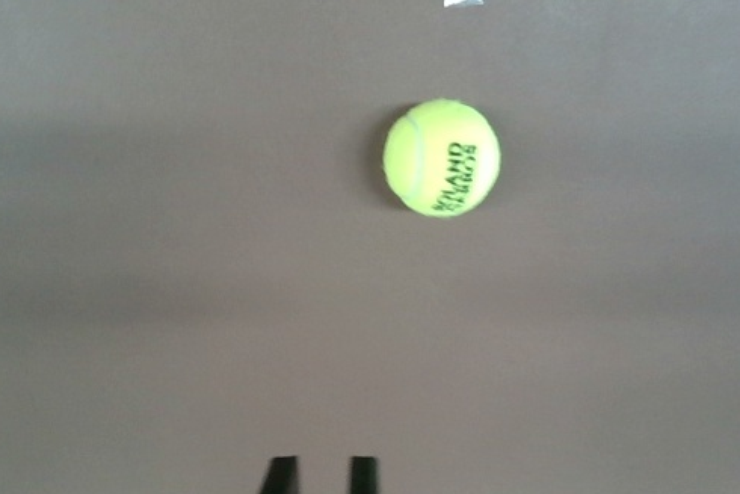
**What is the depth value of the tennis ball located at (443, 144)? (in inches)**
About 12.7 in from the camera.

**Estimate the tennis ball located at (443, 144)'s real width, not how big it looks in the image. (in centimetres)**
About 6.6 cm, judging by the image.

